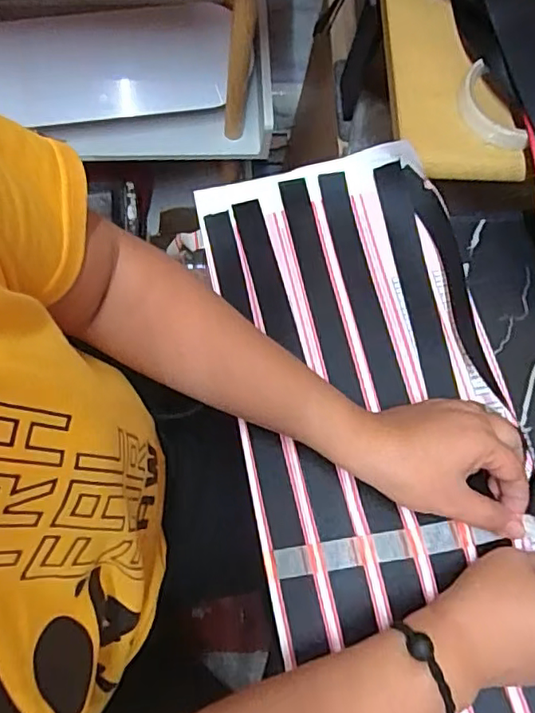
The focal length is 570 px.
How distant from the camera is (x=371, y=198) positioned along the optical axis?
501 mm

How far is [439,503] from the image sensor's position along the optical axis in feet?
1.297

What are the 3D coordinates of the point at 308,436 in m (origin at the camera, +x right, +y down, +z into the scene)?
(0.024, 0.050, 0.393)

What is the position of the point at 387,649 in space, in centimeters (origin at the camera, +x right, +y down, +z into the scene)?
(6.7, 17.1, 37.2)

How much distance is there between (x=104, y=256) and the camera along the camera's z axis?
0.352 m

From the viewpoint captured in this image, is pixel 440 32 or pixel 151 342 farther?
pixel 440 32

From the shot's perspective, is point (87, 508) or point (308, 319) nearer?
point (87, 508)

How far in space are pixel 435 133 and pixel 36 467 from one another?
0.427 meters

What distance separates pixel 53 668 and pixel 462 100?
0.501 meters

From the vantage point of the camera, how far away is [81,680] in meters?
0.270

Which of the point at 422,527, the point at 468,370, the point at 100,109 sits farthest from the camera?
the point at 100,109

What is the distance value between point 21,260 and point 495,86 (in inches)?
18.32

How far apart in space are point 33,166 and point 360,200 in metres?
0.307

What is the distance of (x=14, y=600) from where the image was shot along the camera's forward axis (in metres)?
0.244

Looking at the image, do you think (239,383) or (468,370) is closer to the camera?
(239,383)

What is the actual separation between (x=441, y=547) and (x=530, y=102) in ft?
1.147

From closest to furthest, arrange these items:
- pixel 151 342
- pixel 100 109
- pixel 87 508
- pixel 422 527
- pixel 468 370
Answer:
pixel 87 508, pixel 151 342, pixel 422 527, pixel 468 370, pixel 100 109

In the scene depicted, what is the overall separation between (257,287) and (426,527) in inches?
8.94

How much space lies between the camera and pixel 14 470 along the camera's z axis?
224mm

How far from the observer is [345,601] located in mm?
416

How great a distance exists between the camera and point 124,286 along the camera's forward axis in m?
0.359

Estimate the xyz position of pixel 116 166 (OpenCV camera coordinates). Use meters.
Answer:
(-0.256, -0.323, 0.908)

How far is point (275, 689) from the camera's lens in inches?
13.83
